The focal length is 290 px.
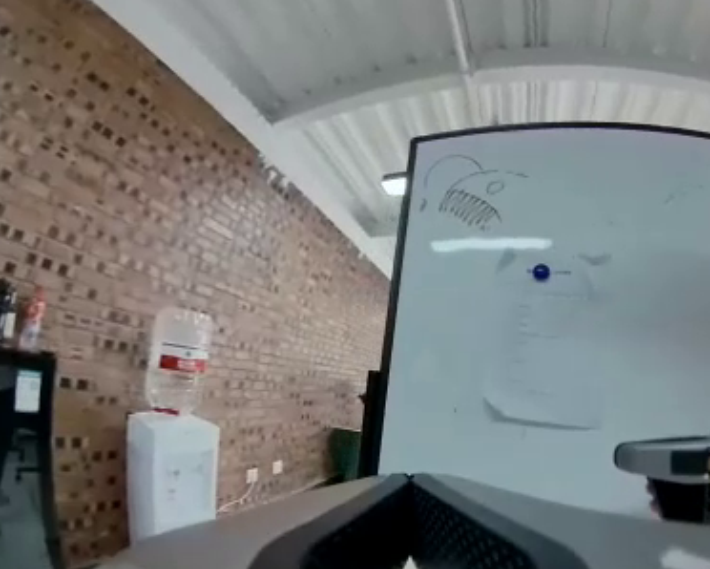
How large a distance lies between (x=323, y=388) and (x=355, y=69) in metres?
2.34

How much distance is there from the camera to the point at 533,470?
0.33m

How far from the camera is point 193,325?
1.11 metres

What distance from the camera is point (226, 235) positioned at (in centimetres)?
160.7

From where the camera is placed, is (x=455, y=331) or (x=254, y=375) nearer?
(x=455, y=331)

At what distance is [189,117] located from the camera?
1.36m

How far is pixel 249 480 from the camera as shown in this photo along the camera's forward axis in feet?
5.13

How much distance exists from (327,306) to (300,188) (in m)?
0.98

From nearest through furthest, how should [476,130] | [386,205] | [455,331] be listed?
[455,331] < [476,130] < [386,205]

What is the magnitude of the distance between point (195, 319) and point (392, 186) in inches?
58.74

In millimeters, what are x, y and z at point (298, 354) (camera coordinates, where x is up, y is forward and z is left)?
(-515, 2118, 429)

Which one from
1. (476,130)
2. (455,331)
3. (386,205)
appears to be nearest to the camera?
(455,331)

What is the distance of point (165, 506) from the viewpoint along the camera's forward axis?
79.8 centimetres

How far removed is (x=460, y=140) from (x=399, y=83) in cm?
114.7

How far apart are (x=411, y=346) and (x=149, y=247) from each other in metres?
1.30

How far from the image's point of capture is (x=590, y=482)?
0.28 m

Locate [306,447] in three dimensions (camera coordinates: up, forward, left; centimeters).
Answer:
(-130.4, 210.6, 42.5)

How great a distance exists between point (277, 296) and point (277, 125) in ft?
3.85

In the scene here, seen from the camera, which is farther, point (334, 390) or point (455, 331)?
point (334, 390)

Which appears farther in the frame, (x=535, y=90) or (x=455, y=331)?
(x=535, y=90)

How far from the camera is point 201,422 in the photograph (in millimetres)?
1070

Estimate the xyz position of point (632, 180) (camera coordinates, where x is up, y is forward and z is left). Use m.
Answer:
(0.222, 0.394, -0.513)

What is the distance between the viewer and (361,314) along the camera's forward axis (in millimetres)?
3009
